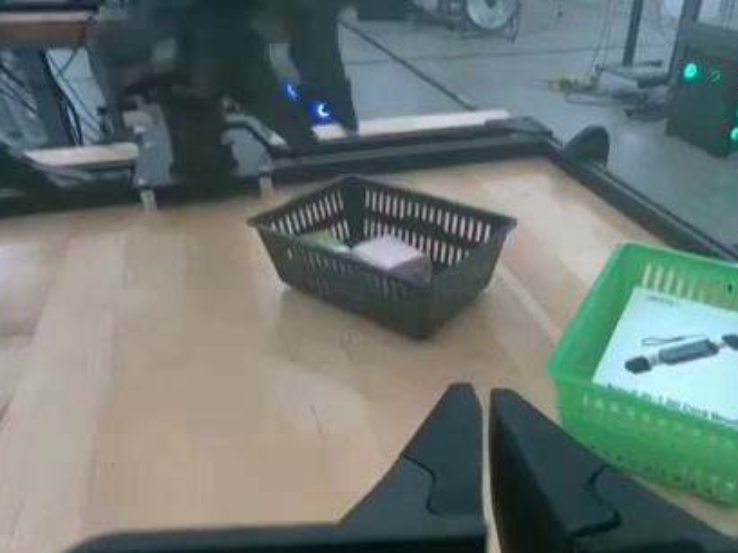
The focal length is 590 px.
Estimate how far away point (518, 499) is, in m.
0.08
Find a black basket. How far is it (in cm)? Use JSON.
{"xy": [360, 208], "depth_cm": 48.0}
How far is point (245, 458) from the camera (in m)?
0.30
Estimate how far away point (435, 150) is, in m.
0.64
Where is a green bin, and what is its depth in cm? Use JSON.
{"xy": [670, 445], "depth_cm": 27.1}
